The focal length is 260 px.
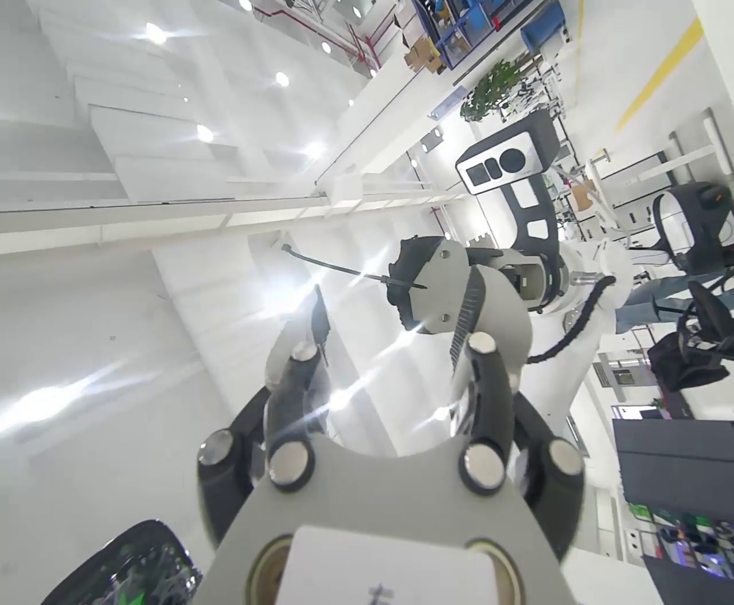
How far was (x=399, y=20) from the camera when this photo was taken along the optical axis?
13.498 feet

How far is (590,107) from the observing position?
3884 mm

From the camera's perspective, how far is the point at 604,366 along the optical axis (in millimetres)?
5491

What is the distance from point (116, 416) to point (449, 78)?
6945mm

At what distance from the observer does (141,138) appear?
11.781 feet

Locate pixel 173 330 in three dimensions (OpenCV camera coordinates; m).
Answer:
(-3.244, 0.721, 3.834)

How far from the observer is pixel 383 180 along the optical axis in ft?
21.353

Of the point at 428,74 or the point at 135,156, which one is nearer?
the point at 135,156

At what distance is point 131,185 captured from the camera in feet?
11.508

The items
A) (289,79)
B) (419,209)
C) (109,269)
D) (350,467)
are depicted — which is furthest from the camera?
(419,209)

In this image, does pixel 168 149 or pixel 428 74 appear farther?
pixel 428 74

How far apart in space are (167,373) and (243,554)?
16.170 feet

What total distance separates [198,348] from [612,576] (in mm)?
8212

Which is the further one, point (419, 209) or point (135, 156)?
point (419, 209)

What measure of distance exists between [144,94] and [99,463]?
486.7 centimetres

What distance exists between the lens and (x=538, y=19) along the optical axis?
149.39 inches

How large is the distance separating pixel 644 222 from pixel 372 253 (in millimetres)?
4801

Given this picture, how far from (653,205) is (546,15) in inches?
142.32

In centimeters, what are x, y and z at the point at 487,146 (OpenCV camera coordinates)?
(7.5, -10.3, 19.3)

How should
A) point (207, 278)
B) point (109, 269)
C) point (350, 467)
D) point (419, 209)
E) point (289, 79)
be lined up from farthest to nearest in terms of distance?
point (419, 209) > point (289, 79) > point (207, 278) > point (109, 269) > point (350, 467)

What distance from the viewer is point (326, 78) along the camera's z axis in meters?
5.508

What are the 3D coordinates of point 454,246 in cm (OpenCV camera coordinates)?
(4.0, -2.3, 15.6)

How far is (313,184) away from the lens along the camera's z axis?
5921mm
